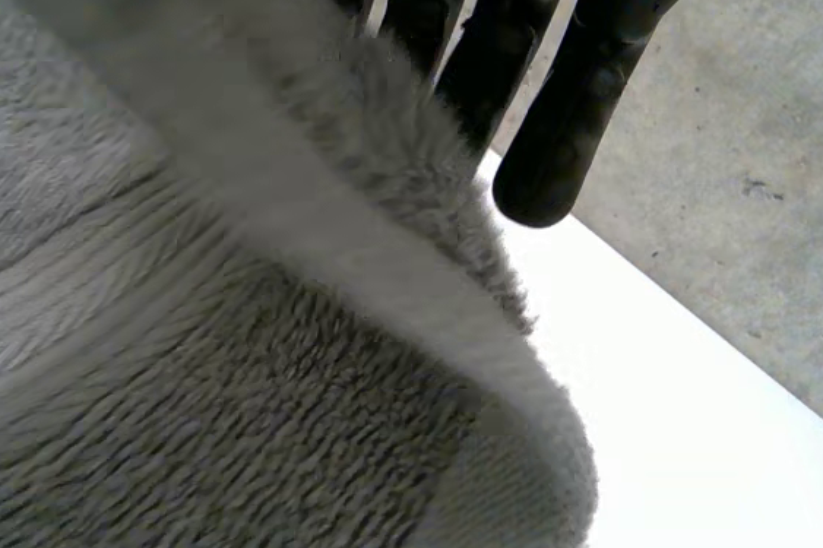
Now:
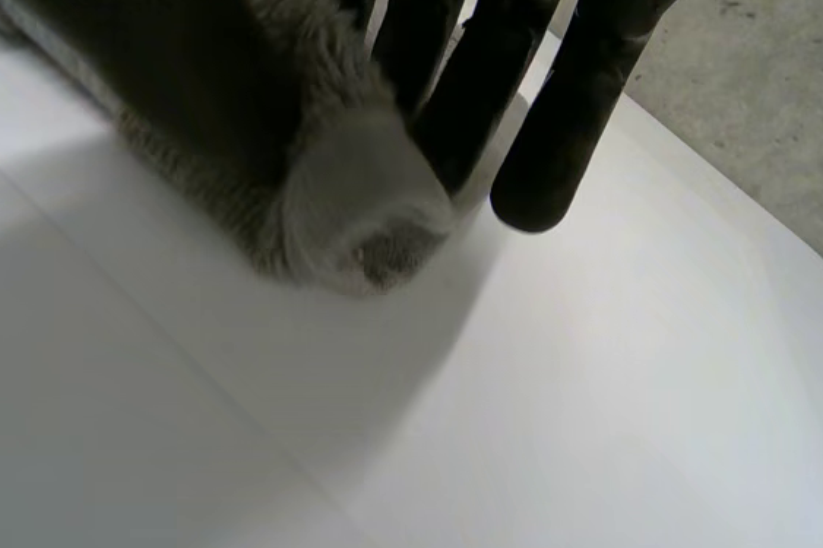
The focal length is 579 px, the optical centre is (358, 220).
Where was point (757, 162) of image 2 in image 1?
[803, 359]
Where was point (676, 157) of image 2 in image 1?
[703, 357]
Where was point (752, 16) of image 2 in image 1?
[780, 198]
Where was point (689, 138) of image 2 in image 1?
[718, 325]
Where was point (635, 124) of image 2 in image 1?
[653, 318]
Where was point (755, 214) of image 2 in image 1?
[806, 430]
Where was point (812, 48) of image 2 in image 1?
out of view
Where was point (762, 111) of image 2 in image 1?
[802, 302]
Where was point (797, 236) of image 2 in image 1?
out of view
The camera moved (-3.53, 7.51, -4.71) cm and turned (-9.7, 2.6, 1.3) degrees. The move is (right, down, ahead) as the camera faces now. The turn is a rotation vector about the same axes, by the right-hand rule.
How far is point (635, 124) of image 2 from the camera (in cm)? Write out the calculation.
In image 1: (653, 318)
Lens distortion: small
Without the rotation = (653, 318) rotated by (9.7, -2.6, -1.3) degrees = (618, 212)
Disparity in y = 212 − 124 = 88 px
Pixels from centre = 212 − 220 = -8 px
Depth = (focal length × move down − pixels from centre × move ahead) / disparity = (579 × 7.51 − (-8) × (-4.71)) / 88 = (4348.29 − 37.68) / 88 = 4310.61 / 88 = 49.0 cm
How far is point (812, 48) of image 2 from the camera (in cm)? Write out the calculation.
In image 1: out of view, so can't triangulate
Estimated depth ≈ 47.2 cm
